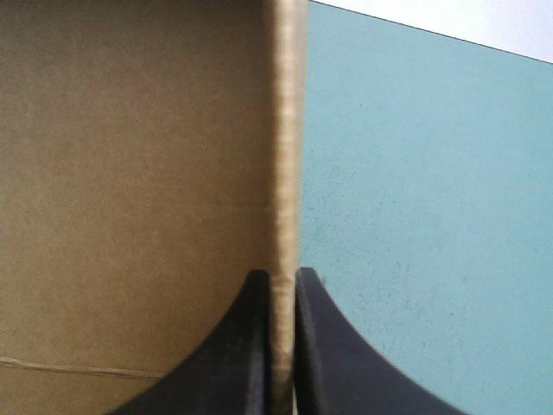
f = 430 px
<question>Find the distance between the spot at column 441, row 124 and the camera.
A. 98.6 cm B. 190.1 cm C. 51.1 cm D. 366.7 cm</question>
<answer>C</answer>
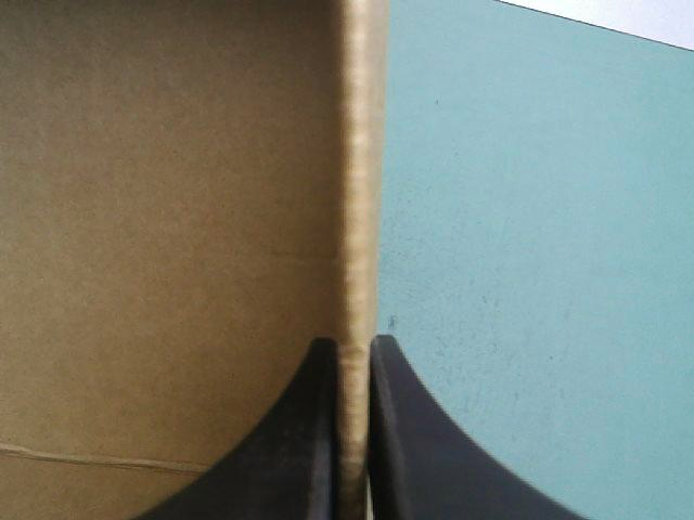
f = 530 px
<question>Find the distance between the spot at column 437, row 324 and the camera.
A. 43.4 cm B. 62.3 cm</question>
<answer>A</answer>
